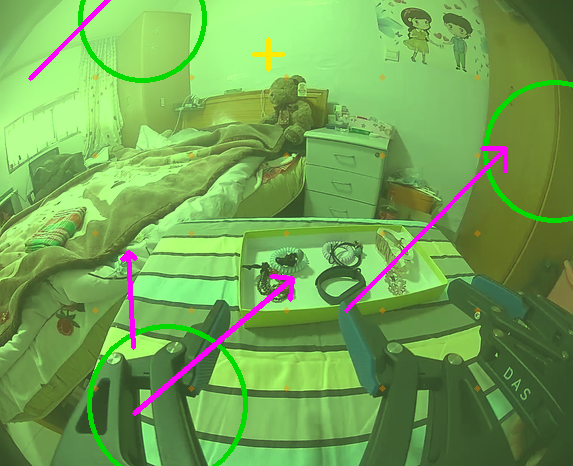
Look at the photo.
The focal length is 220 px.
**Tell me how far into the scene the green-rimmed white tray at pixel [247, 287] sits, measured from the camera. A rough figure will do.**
11 inches.

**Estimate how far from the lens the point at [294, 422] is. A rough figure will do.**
6 inches.

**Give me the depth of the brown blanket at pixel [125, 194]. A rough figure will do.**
25 inches.

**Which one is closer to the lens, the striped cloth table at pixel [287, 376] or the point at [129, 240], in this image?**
The striped cloth table at pixel [287, 376].

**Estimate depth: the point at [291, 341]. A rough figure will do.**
9 inches.

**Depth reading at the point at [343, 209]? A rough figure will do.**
43 inches.

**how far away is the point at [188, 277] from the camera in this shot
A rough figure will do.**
12 inches.

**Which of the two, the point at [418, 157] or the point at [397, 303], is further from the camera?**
The point at [418, 157].

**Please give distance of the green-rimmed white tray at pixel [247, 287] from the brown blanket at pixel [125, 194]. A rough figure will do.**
26 inches.

